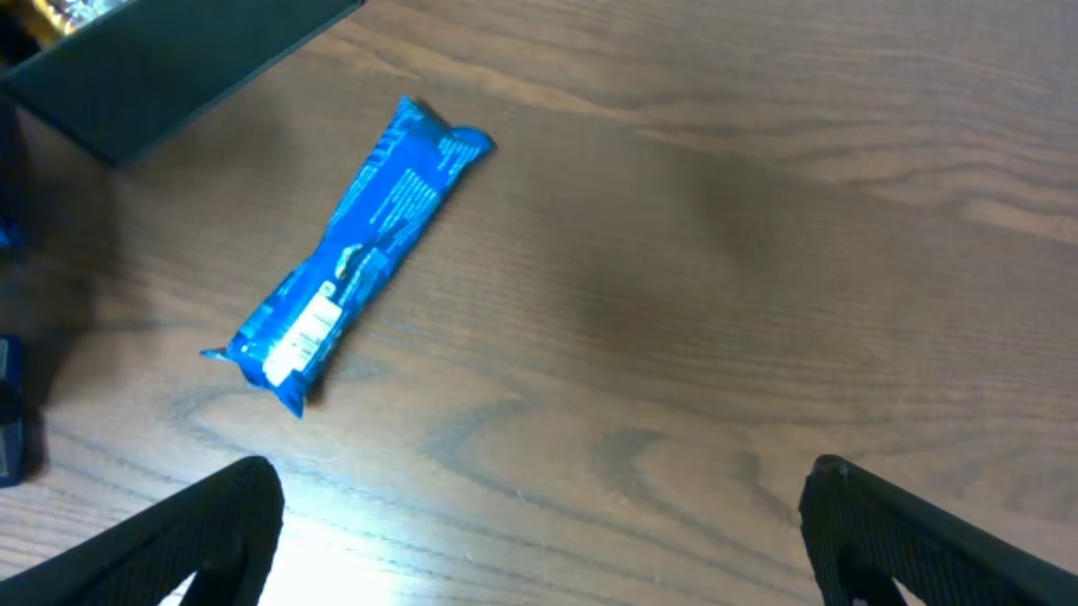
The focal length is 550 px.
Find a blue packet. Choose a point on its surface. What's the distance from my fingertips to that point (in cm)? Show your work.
Where the fingertips would meet: pixel (532, 501), depth ≈ 9.5 cm
Blue packet: pixel (282, 344), depth ≈ 26.7 cm
Ahead = object depth - fingertip depth = 26.7 - 9.5 = 17.2 cm
Right of the fingertips ≈ -12.3 cm
Down from the fingertips ≈ -1.3 cm
Straight-line distance = √(ahead² + right² + down²) = √(17.2² + (-12.3)² + (-1.3)²) = 21.2 cm
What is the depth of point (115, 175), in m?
0.313
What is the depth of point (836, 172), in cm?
35.6
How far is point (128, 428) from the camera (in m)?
0.285
